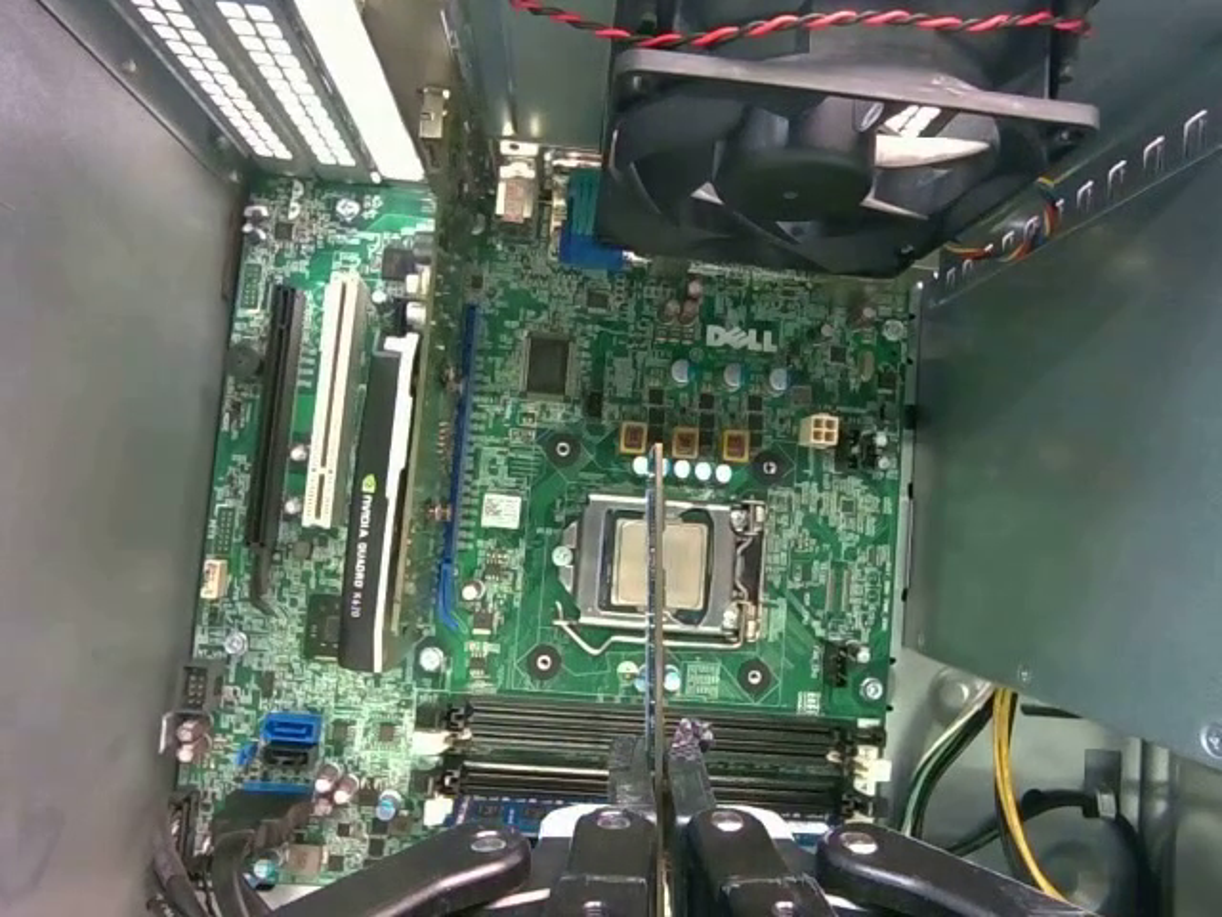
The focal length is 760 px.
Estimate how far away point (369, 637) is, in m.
0.194
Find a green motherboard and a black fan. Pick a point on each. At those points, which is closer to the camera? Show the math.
Green motherboard: pixel (554, 367), depth ≈ 27.1 cm
Black fan: pixel (833, 157), depth ≈ 16.6 cm
Compare the depths: 16.6 < 27.1
Closer: black fan
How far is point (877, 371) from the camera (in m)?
0.280
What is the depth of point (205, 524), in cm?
26.2
